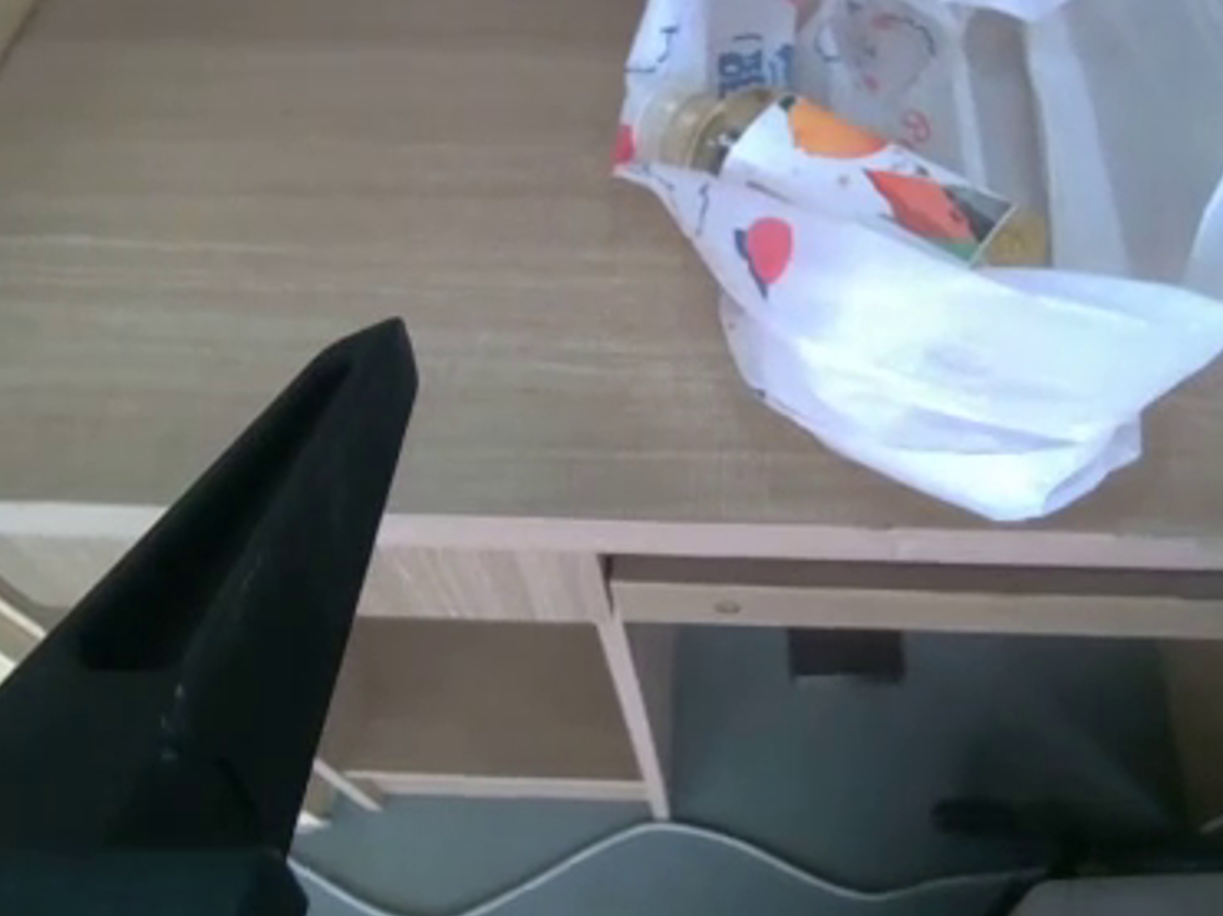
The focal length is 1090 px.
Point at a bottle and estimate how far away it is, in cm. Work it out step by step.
Position in the image: (753, 133)
Opposite edges: (649, 105), (1039, 228)
Size in pixels = √((1039 − 649)² + (228 − 105)²) = 409 px
Physical size ≈ 17.9 cm
Distance from the camera = focal length × physical size / size in pixels = 1090 × 17.9 / 409 = 47.7 cm
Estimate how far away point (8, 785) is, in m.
0.071
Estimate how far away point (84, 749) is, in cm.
7.3
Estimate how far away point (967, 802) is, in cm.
103.9
